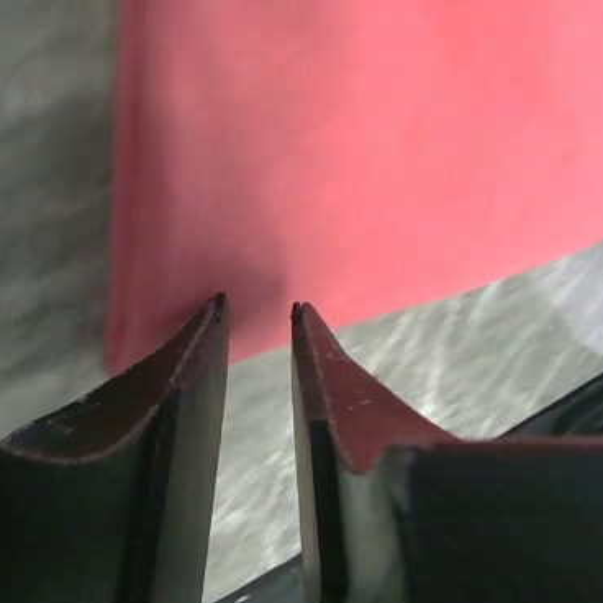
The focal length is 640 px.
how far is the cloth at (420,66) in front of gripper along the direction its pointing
Approx. 5.6 centimeters.

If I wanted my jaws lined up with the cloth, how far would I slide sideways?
Best guess: 4.0 centimeters to the right.

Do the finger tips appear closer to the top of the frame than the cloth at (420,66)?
No.

